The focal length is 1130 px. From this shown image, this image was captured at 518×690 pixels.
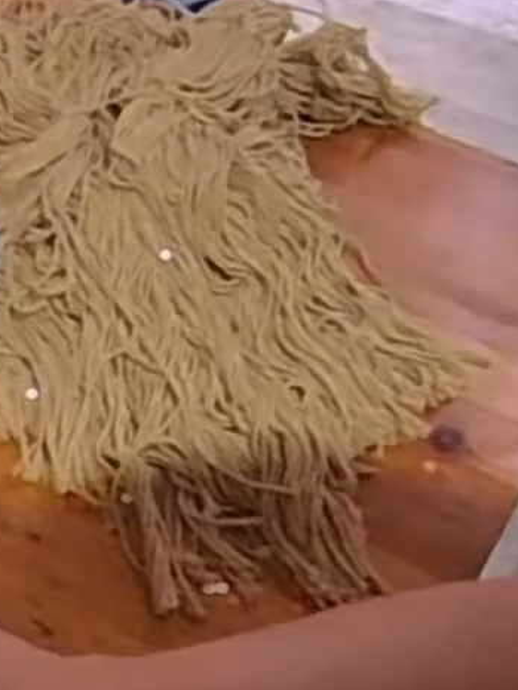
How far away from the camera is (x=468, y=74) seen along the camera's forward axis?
6.115ft

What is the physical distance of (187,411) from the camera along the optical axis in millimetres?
463

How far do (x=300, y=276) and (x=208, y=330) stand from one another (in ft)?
0.165

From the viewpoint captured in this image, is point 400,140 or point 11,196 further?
point 400,140

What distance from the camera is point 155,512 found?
446 mm

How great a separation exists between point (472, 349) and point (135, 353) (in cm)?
15.3

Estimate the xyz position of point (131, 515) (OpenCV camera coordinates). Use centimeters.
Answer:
(-5.1, 6.8, 44.7)

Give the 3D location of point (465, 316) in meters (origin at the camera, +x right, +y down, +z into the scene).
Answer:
(0.095, -0.013, 0.542)

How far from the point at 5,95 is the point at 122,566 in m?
0.280

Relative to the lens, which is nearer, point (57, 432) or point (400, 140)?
point (57, 432)

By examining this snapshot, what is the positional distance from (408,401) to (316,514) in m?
0.081

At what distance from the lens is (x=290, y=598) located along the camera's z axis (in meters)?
0.434

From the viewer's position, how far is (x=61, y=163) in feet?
1.757

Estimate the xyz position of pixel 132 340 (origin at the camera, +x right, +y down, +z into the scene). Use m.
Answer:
(-0.054, -0.002, 0.480)

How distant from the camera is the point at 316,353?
0.489 metres

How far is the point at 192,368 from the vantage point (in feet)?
1.572

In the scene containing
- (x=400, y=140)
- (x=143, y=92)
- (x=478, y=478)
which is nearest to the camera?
(x=478, y=478)

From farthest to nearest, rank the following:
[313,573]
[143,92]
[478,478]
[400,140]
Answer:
1. [400,140]
2. [143,92]
3. [478,478]
4. [313,573]

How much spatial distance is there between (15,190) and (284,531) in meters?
0.215

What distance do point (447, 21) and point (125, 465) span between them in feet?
5.603

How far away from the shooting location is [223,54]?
0.569 meters

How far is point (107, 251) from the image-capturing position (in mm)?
499
